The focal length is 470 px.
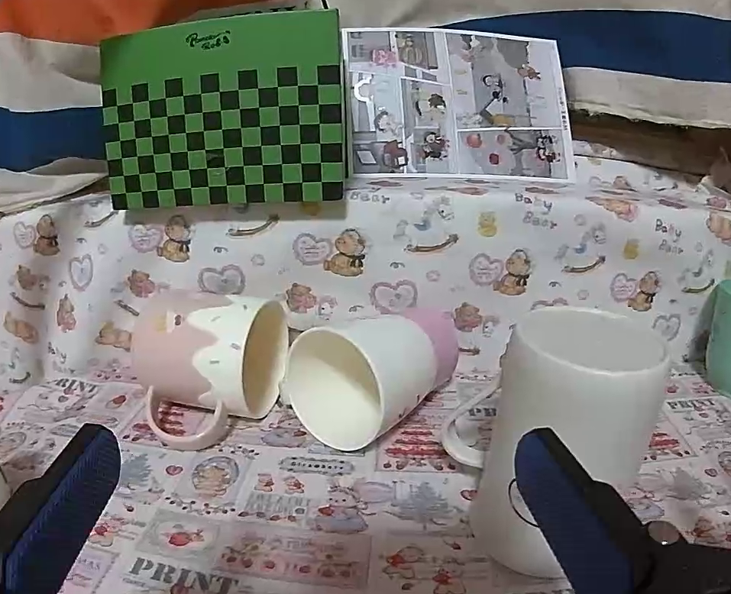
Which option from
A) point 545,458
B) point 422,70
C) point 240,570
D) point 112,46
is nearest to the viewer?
point 545,458

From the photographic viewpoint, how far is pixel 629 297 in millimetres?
365

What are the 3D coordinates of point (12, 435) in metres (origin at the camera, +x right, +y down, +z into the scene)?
(-0.263, 0.108, 0.271)

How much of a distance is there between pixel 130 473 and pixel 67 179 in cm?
27.9

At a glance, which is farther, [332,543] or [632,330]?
[332,543]

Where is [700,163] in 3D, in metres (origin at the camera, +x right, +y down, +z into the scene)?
(0.406, -0.155, 0.442)

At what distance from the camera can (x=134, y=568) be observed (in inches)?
7.05

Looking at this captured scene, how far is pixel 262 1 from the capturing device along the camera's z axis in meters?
0.368

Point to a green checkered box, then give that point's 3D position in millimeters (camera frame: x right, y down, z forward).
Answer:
(224, 119), at (-92, -119, 289)

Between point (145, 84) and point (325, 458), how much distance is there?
277 mm

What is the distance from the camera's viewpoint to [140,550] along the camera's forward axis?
19.0cm

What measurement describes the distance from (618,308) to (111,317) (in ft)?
1.422

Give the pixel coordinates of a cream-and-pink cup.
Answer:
[361, 379]

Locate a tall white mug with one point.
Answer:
[572, 433]

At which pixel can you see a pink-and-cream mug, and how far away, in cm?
(202, 367), 27.7 cm

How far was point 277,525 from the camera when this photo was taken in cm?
22.0

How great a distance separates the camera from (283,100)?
11.24 inches

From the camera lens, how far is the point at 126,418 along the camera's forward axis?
30.2 centimetres

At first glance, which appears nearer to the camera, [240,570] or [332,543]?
[240,570]

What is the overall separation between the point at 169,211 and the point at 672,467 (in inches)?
15.89

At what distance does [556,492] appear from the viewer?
0.282 ft

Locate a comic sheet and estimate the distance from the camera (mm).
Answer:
(458, 104), 414 mm
